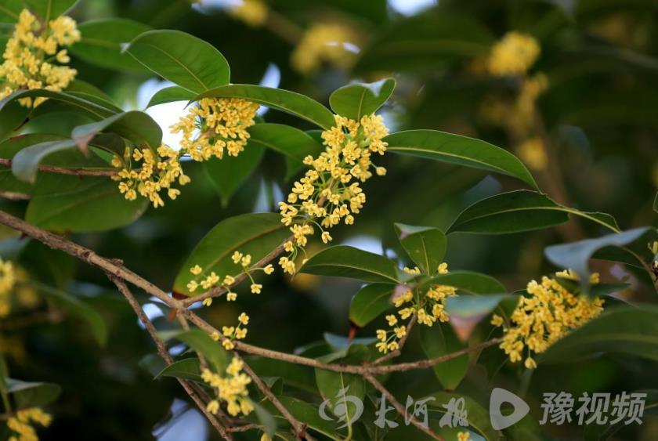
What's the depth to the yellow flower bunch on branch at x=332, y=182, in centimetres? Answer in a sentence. From where the picture was taken, the yellow flower bunch on branch at x=332, y=182 is about 55.2 centimetres away.
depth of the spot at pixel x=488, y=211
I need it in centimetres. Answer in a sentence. The distance from the camera to the spot at pixel x=488, y=211 is 58.6 centimetres.
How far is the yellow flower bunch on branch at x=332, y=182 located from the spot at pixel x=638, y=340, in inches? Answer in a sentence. Measured in 3D, the distance from the yellow flower bunch on branch at x=332, y=182 to the spot at pixel x=638, y=340 is 6.3 inches.
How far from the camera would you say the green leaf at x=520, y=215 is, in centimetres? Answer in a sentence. The z-distance from the camera to the green leaf at x=520, y=215 is 59.0 centimetres.
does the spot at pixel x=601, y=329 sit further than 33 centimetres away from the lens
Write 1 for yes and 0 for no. 1
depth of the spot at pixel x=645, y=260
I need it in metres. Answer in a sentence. The spot at pixel x=645, y=260 appears at a camera distance of 0.557 metres.
